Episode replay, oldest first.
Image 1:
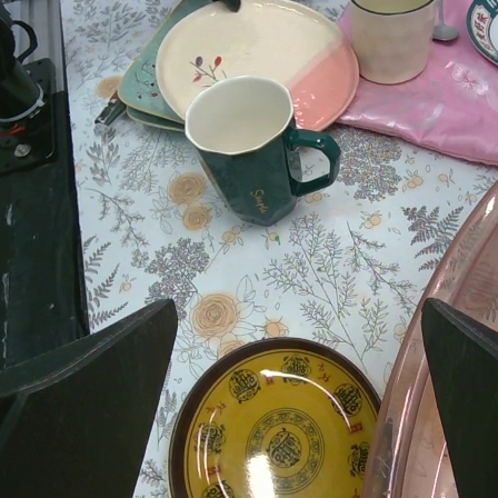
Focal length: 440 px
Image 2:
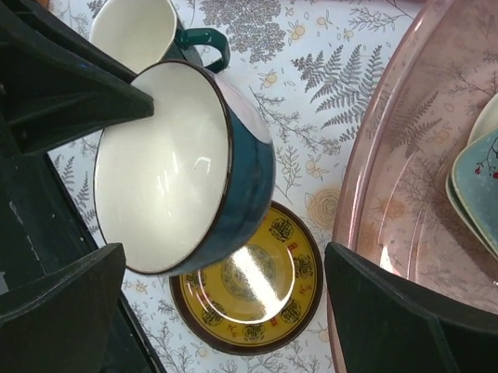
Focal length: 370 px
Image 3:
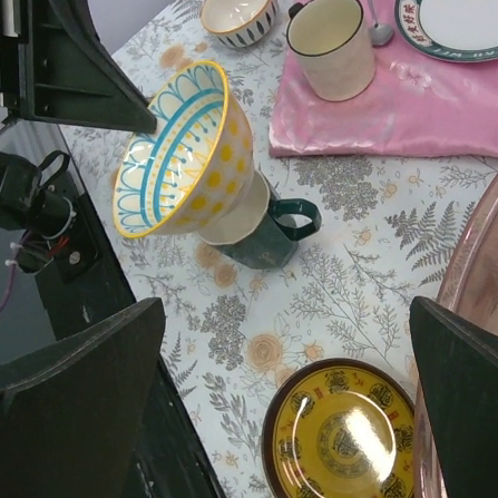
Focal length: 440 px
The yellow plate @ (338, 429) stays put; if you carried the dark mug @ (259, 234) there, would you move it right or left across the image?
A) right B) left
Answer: A
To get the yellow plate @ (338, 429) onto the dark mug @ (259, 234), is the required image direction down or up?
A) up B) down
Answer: A
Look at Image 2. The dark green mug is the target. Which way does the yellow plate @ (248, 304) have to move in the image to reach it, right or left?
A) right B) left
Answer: B
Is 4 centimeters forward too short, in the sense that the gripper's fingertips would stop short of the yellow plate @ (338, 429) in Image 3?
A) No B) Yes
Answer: B
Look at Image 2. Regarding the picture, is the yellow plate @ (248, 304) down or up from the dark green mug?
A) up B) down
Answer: B
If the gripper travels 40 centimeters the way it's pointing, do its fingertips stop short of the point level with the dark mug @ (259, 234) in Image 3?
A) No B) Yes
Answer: A
